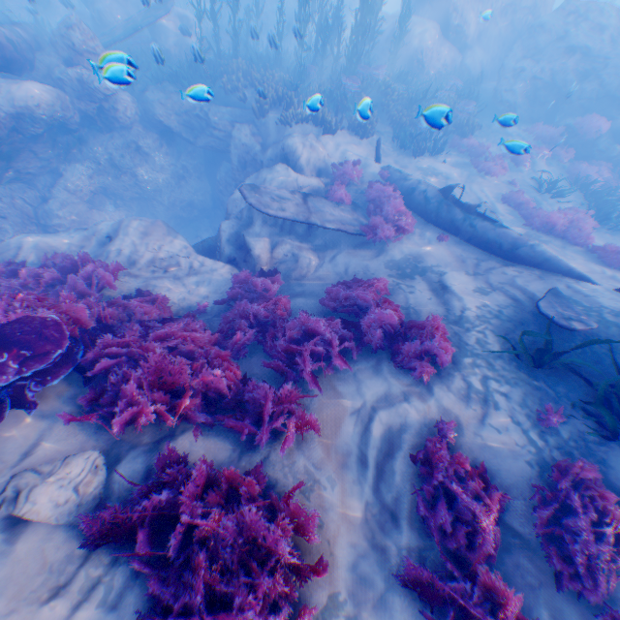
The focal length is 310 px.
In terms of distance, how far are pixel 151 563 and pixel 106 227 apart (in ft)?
30.3

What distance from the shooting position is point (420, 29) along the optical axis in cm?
1762

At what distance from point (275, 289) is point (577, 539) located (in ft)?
21.8

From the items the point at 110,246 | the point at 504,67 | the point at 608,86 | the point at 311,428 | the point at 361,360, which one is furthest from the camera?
the point at 504,67

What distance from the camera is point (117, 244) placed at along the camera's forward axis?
8.70m

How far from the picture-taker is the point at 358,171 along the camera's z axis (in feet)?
39.1

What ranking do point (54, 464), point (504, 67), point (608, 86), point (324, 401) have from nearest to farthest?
point (54, 464) → point (324, 401) → point (608, 86) → point (504, 67)

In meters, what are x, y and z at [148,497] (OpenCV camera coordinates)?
(-1.78, 2.06, 3.41)

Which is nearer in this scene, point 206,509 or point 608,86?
point 206,509

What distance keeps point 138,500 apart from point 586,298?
8.81m

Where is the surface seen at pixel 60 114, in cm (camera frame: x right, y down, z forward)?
(-890, -697, 1106)

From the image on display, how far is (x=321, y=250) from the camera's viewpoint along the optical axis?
959 cm

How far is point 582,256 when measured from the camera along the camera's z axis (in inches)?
379

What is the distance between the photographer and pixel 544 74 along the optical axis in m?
16.6

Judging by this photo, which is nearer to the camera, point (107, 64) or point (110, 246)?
point (107, 64)

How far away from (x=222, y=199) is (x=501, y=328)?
13511 mm

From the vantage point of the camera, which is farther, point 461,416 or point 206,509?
point 461,416

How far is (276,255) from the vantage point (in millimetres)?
9164

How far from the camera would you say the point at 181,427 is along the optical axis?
4352mm

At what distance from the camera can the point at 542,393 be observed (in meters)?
4.96

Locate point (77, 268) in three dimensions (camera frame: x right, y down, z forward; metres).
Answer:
(-5.30, -0.94, 7.05)

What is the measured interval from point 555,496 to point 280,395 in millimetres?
3782

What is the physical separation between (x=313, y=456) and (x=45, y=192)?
14.6 m
